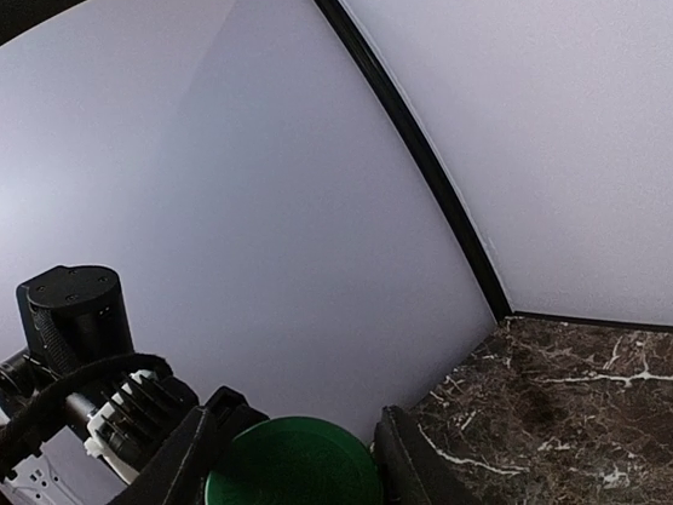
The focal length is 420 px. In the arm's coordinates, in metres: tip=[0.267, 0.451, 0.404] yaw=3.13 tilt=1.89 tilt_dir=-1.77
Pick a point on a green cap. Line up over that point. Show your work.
Green cap: pixel (295, 478)
Spot straight below the gripper: below the image
Gap right in the image: about -0.003 m
Gap up in the image: about -0.015 m, after correcting for the viewing angle (in raw pixels, the point is above the landing spot)
Image right, in the arm's axes = (cos(yaw), sin(yaw)) = (cos(3.13), sin(3.13)) = (-1.000, 0.012)
Image up, in the arm's axes = (-sin(yaw), cos(yaw)) = (-0.012, -1.000)
Move = gap right * image right + gap up * image up = -0.003 * (-1.000, 0.012) + (-0.015) * (-0.012, -1.000) = (0.003, 0.015) m
Goal = tip + move = (0.267, 0.451) + (0.003, 0.015) = (0.270, 0.466) m
Distance to move = sqrt(0.003^2 + 0.015^2) = 0.015 m
Lined up to begin with (within 0.02 m)? 0.015 < 0.02, so yes
